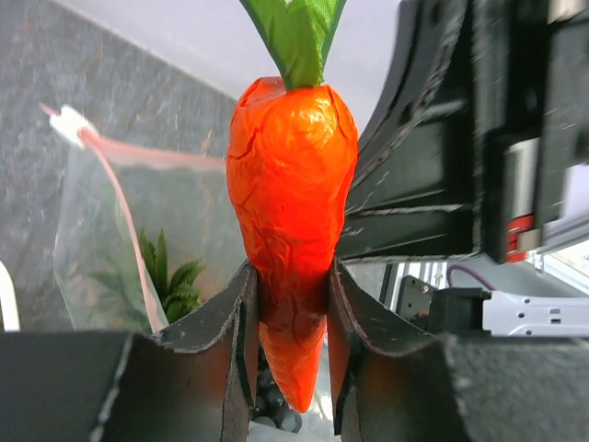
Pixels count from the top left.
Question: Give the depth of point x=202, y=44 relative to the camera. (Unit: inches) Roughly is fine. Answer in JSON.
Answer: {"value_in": 23}

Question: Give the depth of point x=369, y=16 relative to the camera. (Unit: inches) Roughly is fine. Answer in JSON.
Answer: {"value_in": 19}

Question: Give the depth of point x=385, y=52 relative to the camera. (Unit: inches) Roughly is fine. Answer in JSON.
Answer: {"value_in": 20}

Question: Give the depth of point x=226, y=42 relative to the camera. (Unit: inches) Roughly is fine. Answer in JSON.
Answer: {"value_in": 22}

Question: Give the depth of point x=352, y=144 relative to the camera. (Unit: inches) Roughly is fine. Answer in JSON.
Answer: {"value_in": 4}

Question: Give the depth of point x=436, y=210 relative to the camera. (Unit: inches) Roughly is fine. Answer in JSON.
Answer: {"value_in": 6}

